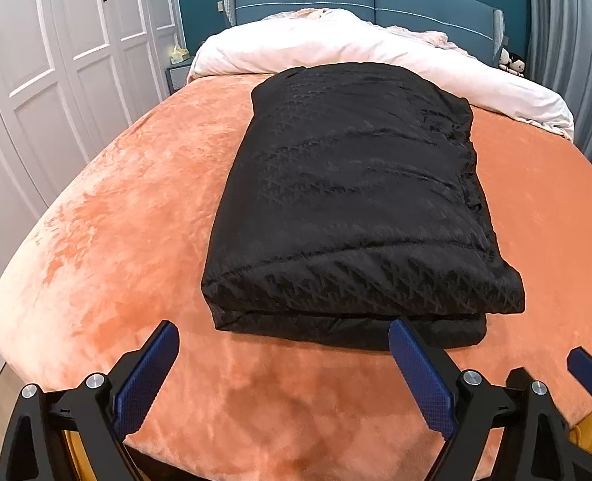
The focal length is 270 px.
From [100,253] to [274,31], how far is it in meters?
0.99

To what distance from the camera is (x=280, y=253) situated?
161 mm

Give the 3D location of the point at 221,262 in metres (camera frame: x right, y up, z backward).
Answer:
(-0.051, -0.015, -0.180)

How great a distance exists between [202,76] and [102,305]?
3.408 feet

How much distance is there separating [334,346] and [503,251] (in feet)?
0.94

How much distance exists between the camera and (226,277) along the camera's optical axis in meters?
0.17

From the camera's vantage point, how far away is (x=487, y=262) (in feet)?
0.47

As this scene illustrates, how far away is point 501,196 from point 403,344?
455 mm

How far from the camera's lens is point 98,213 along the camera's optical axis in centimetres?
35.3

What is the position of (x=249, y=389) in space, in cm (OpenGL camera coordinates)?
(-3.8, -12.2, -19.6)

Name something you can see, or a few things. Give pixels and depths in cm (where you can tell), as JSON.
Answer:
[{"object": "pale pink duvet", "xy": [372, 58]}, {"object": "white wardrobe doors", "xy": [43, 63]}, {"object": "black garment", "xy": [350, 199], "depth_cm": 17.3}, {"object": "orange bedspread", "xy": [117, 226], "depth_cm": 33.2}]

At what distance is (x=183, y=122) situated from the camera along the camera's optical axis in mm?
585

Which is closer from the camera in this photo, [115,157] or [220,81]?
[115,157]

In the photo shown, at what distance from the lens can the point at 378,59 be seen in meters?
0.78

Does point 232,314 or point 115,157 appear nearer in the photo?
point 232,314

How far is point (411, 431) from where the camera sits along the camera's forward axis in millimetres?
166

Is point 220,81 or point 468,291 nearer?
point 468,291

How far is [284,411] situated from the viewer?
0.18 meters
